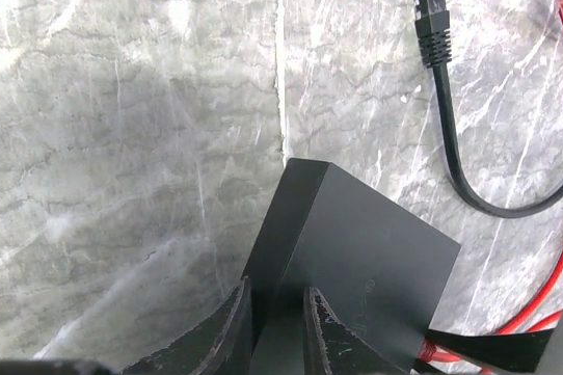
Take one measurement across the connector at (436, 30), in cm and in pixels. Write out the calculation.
Actual span ≈ 1.5 cm
Edge pixels: (417, 32), (449, 30)
Span in the image = sqrt((449 - 417)^2 + (32 - 30)^2) = 32 px
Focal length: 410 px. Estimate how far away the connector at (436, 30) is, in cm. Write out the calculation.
Depth = focal length * actual span / span in the image = 410 * 1.5 / 32 = 19.2 cm
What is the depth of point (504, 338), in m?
0.173
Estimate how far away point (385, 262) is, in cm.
17.4
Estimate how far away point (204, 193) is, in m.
0.145
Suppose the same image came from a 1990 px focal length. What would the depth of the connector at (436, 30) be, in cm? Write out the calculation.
Depth = focal length * actual span / span in the image = 1990 * 1.5 / 32 = 93.3 cm
